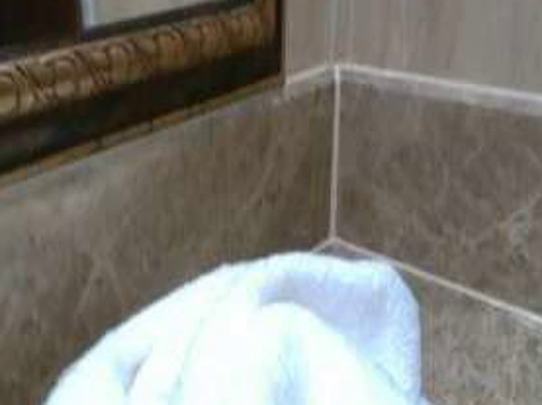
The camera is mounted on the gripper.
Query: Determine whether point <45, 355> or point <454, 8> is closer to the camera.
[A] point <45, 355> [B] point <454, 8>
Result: A
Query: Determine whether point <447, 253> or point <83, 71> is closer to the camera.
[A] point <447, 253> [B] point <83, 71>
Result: B
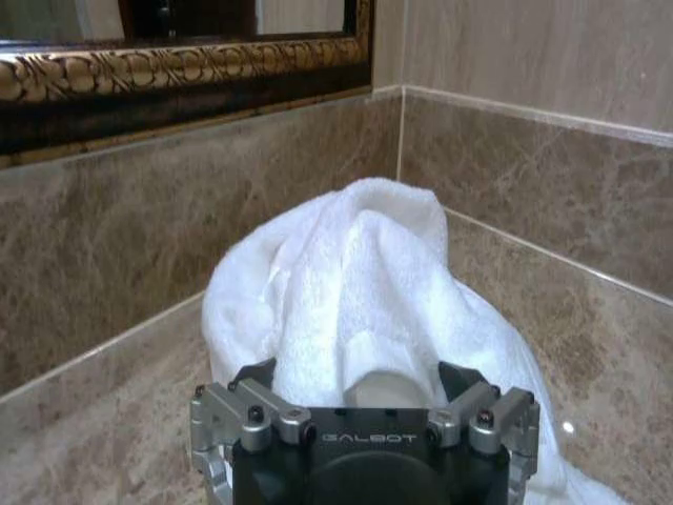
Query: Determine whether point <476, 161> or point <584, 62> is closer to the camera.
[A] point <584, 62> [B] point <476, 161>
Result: A
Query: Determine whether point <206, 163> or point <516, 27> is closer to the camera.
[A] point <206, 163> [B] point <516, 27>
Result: A
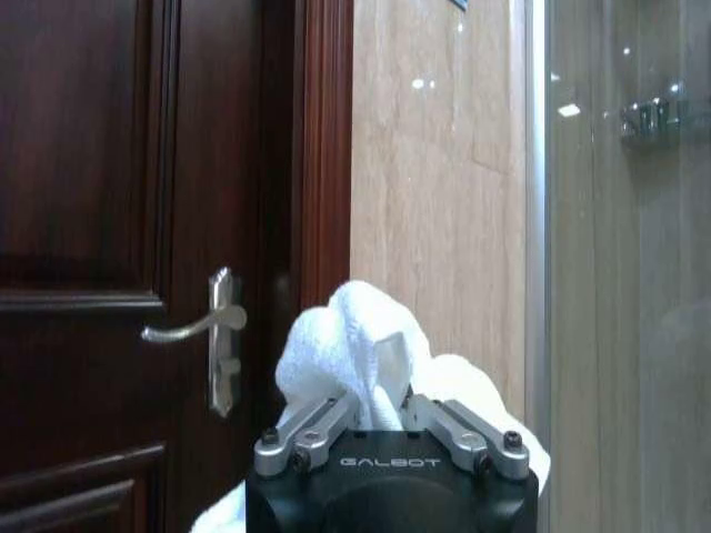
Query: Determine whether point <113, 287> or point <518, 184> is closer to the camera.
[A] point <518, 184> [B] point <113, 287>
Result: B
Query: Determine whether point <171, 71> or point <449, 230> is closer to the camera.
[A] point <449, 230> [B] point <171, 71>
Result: B
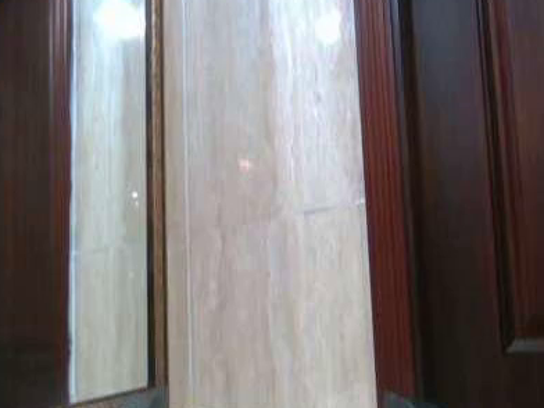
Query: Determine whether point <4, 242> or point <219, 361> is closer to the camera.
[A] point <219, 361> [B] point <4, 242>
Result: A
